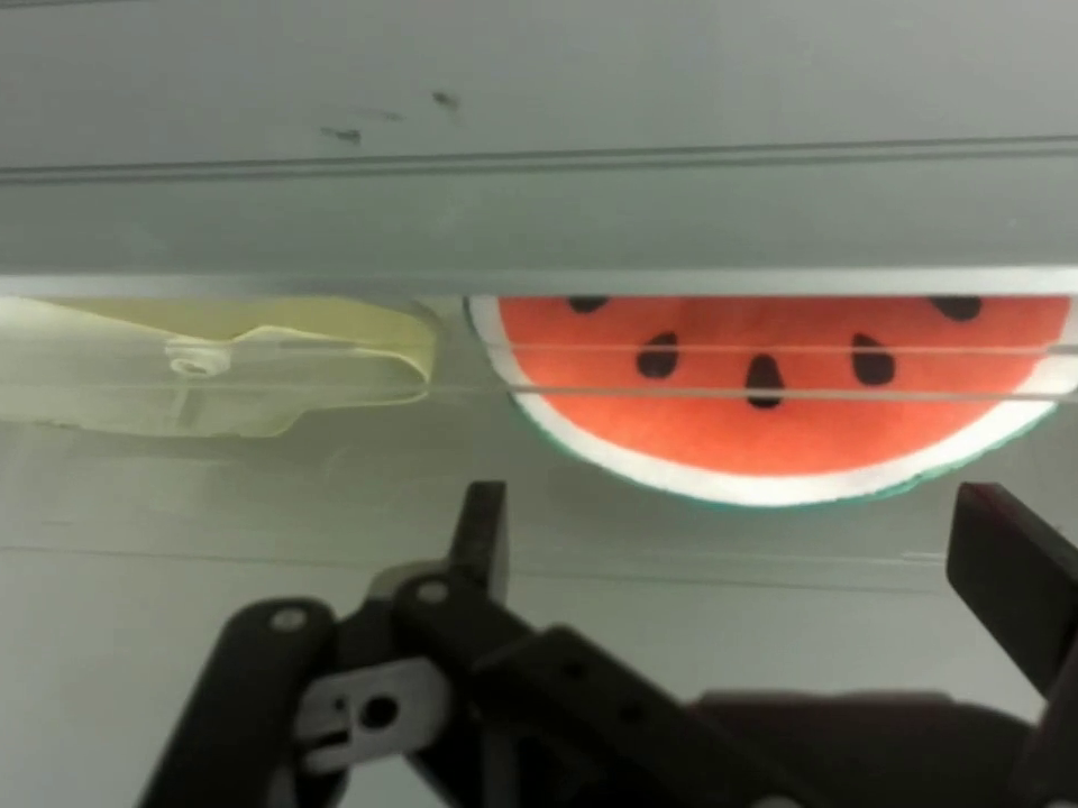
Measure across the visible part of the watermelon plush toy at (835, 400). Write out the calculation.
Physical size ~ 11.0 cm
Edges: (517, 402), (1055, 400)
Apparent size = sqrt((1055 - 517)**2 + (402 - 400)**2) = 538 px
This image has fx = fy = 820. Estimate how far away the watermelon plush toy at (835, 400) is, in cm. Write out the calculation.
Depth = focal length * physical size / apparent size = 820 * 11.0 / 538 = 16.8 cm
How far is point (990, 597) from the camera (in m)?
0.144
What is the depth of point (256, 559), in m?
0.264
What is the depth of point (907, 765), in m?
0.086
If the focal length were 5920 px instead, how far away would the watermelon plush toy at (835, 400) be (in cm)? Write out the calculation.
Depth = focal length * physical size / apparent size = 5920 * 11.0 / 538 = 121.0 cm
